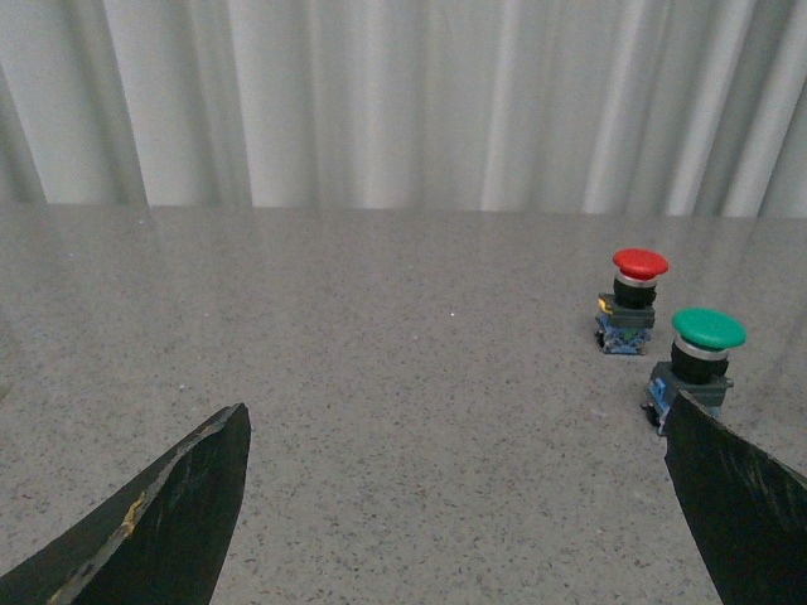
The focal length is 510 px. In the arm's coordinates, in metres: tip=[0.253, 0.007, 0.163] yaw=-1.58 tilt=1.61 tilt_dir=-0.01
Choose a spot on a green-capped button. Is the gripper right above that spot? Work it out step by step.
Green-capped button: pixel (708, 328)
Spot straight below the gripper: below the image
Gap right in the image ~ 0.166 m
Gap up in the image ~ 0.168 m
Image right, in the arm's axes = (cos(yaw), sin(yaw)) = (cos(-1.58), sin(-1.58)) = (-0.009, -1.000)
Image up, in the arm's axes = (-sin(yaw), cos(yaw)) = (1.000, -0.009)
Move = gap right * image right + gap up * image up = 0.166 * (-0.009, -1.000) + 0.168 * (1.000, -0.009) = (0.167, -0.168) m
New position = tip + move = (0.253, 0.007) + (0.167, -0.168) = (0.420, -0.161) m
Length of the move = sqrt(0.167**2 + (-0.168)**2) = 0.237 m
Lined up (within 0.02 m)? 0.237 >= 0.02, so no
